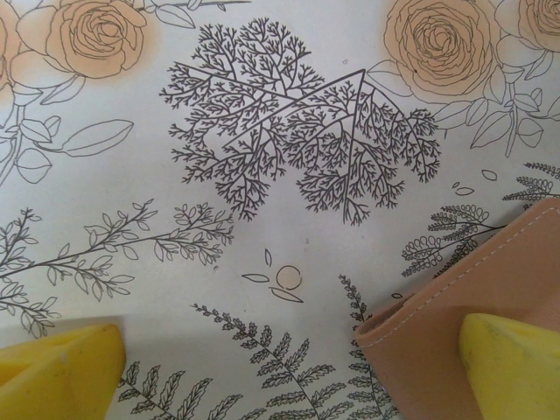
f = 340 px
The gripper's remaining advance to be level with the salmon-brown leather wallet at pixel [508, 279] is 0.9cm.
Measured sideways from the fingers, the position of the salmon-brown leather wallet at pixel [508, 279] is 6.3cm to the right.
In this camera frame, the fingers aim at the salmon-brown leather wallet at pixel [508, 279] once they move up.
